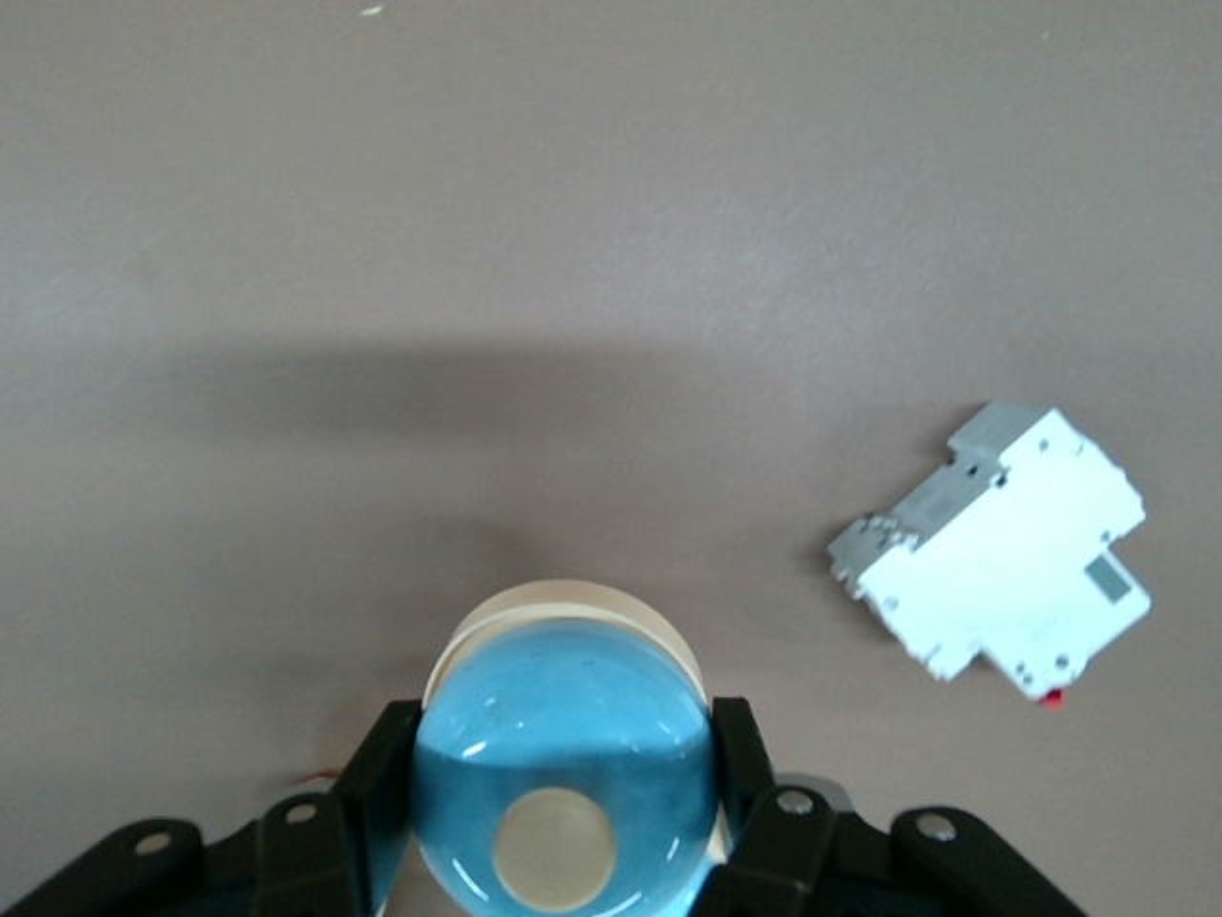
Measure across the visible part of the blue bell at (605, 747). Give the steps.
Real size: about 5.4 cm
Edge pixels: (415, 747), (713, 747)
Size in the image = 713 - 415 = 298 px
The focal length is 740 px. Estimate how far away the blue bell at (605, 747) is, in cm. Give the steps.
Depth = focal length * real size / size in the image = 740 * 5.4 / 298 = 13.4 cm
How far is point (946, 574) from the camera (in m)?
0.212
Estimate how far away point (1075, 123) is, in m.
0.223
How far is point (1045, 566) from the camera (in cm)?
21.1
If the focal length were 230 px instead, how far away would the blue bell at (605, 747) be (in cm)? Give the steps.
Depth = focal length * real size / size in the image = 230 * 5.4 / 298 = 4.2 cm
